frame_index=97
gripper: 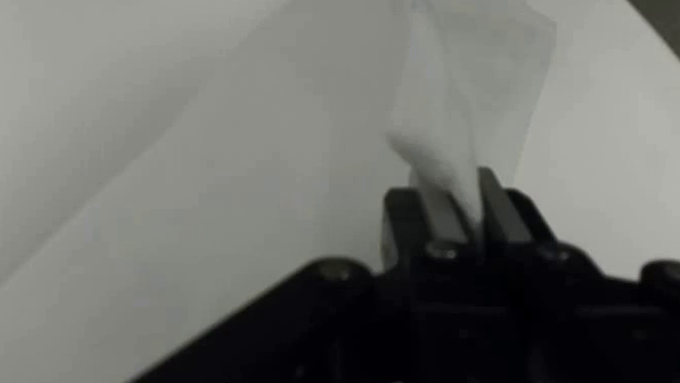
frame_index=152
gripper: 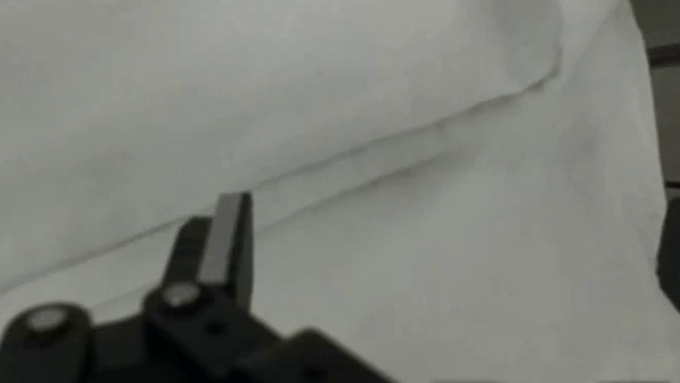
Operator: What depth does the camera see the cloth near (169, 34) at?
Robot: about 7.5 inches
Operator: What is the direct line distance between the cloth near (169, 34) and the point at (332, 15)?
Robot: about 1.7 inches
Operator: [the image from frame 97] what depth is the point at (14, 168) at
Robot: about 10.1 inches
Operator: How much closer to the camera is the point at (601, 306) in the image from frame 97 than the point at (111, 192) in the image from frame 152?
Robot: 3.4 inches
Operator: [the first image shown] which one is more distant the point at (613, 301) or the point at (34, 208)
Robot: the point at (34, 208)
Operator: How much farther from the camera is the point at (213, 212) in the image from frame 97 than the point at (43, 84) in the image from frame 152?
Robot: 2.9 inches
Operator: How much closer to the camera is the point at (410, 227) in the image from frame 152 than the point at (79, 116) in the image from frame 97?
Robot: 2.1 inches
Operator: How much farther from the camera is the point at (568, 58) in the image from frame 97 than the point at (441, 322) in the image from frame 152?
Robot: 4.0 inches
